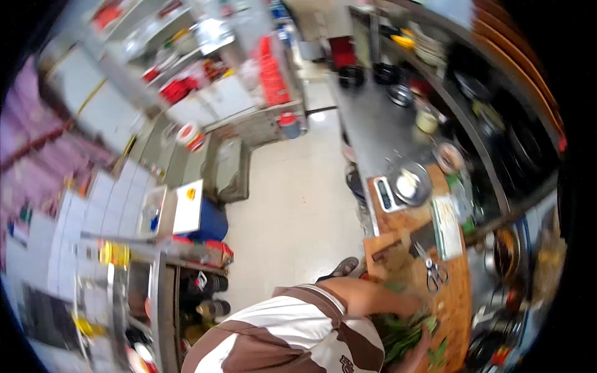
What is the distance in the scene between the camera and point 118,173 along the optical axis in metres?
1.028

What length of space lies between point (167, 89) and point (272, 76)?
870 mm

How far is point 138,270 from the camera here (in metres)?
0.975

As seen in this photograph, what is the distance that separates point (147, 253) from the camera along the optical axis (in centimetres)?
111.5

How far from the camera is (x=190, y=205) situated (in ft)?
4.190

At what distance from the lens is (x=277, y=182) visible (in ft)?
5.526

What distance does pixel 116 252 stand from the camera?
844 mm

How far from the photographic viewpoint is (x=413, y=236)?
1.685ft

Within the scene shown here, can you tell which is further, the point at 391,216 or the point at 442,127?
the point at 442,127

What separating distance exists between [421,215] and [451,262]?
21.6 centimetres

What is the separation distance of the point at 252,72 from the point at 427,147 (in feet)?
4.223

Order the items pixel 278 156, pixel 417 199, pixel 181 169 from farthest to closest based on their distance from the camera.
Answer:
pixel 278 156, pixel 181 169, pixel 417 199

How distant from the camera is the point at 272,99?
147.1 centimetres

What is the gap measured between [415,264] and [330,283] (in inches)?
15.71

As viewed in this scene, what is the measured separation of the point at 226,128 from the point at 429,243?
173.9 centimetres

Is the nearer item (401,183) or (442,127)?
(401,183)

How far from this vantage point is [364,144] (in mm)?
732

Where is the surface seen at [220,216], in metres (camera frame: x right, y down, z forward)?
(-0.568, 0.195, 1.722)

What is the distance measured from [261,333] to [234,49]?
5.307ft

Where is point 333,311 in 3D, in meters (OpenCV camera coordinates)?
(0.080, 0.178, 0.246)

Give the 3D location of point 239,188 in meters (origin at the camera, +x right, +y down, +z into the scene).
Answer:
(-0.359, -0.061, 1.609)

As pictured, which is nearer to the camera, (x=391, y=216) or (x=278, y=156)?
(x=391, y=216)

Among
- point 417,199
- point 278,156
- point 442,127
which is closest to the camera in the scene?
point 417,199
